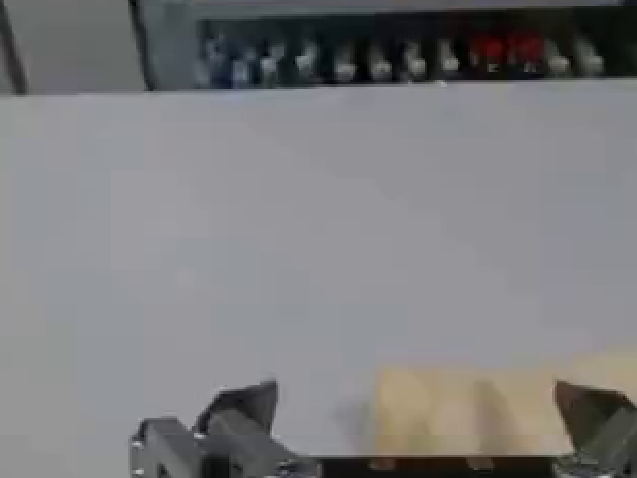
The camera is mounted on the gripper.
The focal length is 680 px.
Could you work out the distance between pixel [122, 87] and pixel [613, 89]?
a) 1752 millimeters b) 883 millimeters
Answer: a
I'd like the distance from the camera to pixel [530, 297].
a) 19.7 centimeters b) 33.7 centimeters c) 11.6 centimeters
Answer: b
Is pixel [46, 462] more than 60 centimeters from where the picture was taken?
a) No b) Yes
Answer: a
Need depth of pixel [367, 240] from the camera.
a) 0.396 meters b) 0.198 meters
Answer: a
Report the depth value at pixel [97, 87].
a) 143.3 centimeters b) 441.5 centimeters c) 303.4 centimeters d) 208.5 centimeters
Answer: d
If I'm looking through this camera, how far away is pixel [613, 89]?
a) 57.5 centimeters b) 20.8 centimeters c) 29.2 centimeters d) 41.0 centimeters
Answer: a
